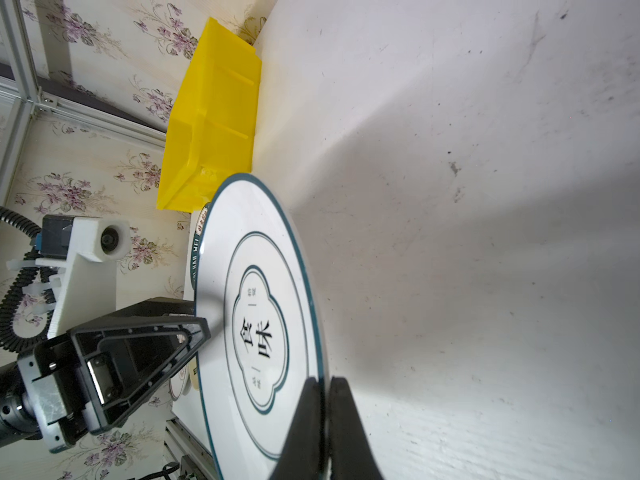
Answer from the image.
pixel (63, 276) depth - 19.9cm
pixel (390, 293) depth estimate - 20.3cm
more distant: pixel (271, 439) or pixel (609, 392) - pixel (609, 392)
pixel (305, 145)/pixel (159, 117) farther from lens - pixel (159, 117)
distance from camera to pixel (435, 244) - 17.9cm
